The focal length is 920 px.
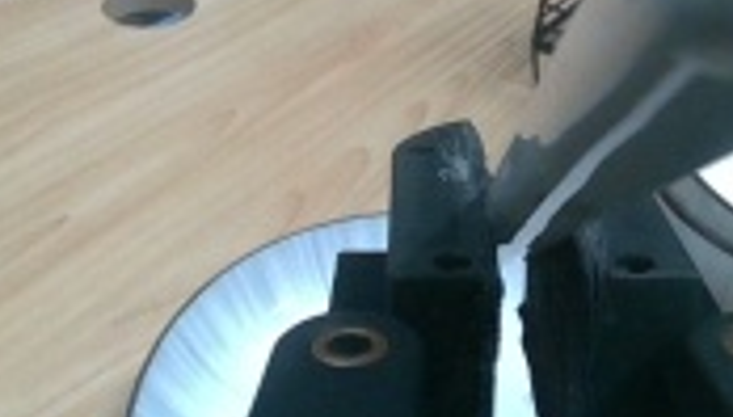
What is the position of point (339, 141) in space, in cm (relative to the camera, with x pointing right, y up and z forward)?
(-1.2, 3.1, 42.2)

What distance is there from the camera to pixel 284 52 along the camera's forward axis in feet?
1.56

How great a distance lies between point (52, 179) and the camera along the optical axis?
0.39 meters

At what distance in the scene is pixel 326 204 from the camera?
0.39 metres

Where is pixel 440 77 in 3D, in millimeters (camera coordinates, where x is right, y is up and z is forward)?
(38, 67, 467)

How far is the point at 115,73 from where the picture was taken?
0.45 m

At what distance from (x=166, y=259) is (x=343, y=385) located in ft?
0.98

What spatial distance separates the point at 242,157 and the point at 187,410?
6.13 inches

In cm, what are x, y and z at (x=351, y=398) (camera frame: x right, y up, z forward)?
(-0.1, -1.4, 6.8)

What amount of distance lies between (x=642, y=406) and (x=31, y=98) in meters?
0.40

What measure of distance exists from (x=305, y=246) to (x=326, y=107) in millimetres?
141

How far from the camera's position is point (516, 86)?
468 mm

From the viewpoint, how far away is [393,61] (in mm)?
476

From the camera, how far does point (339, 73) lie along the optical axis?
46.3cm

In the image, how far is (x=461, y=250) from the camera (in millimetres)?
83

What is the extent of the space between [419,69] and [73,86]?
0.559 ft

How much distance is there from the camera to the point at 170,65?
45.9cm

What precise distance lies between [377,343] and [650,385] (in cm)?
2.5
